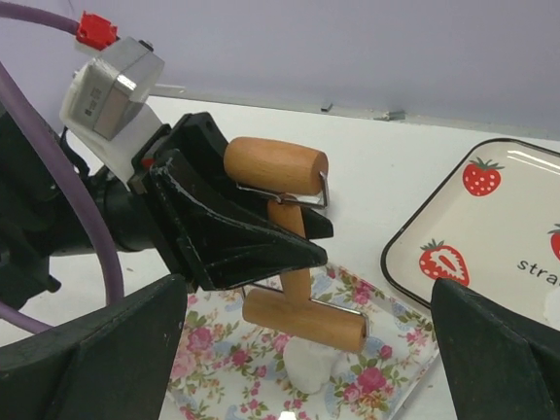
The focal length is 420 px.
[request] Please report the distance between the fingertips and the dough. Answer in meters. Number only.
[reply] 0.287
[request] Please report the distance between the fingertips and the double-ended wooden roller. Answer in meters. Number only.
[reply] 0.114
